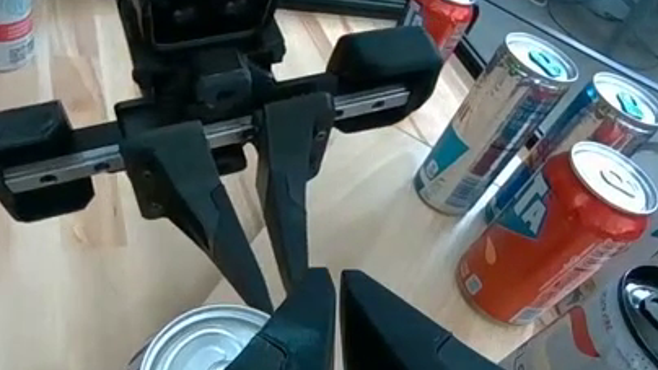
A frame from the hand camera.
Q1. From the camera's view, to reach the white can located at 8,56, which way must the orange can located at 572,220 travel horizontally?
A1. left

Q2. Which is true of the orange can located at 572,220 compared with the white can located at 8,56: it is farther from the camera, or it is closer to the camera?
A2. closer

Q3. Is the gripper opening of 4 cm wide enough to fit around the orange can located at 572,220? True or false?
A3. false

Q4. Should the orange can located at 572,220 go down or up in the frame in order to reach the white can located at 8,56?
A4. up

